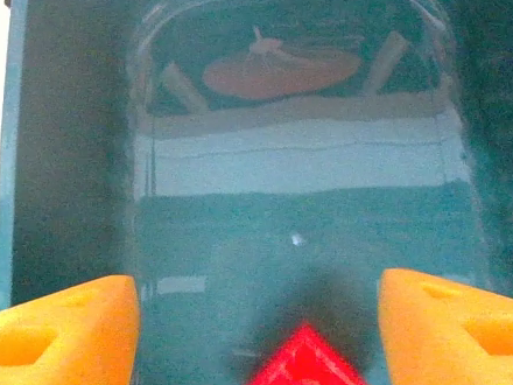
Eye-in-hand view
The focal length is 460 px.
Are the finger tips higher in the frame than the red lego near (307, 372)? yes
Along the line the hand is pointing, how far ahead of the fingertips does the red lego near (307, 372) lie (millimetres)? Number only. 30
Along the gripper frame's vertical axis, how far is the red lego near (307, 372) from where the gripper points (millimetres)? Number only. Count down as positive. 66
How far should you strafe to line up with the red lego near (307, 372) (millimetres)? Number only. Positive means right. 18
